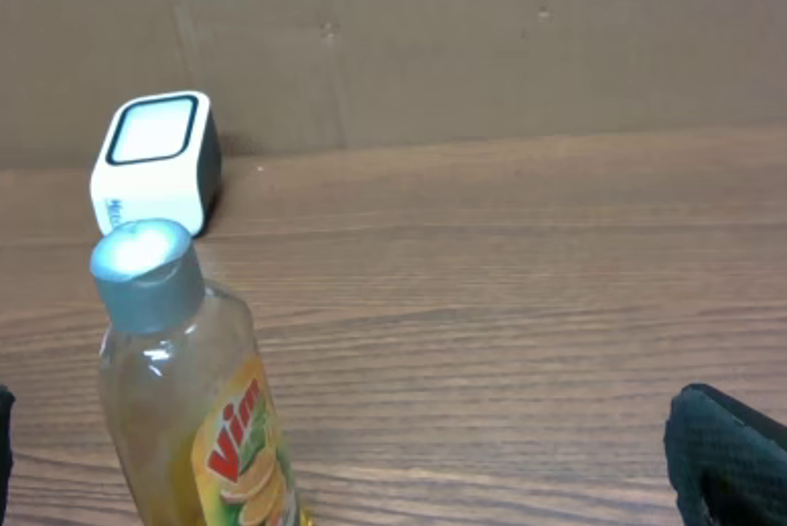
> The yellow dish-soap bottle at pixel (193, 429): how far above or below the gripper axis, as the wrist camera sees it? Report lengths in centimeters.
9.3 cm down.
> Compute the distance along the gripper's forward axis from the finger tips to the yellow dish-soap bottle at pixel (193, 429). Report lengths in centimeters.
Approx. 8.8 cm.
> Right or left: which way to slide the gripper toward the yellow dish-soap bottle at pixel (193, 429)?
Left.
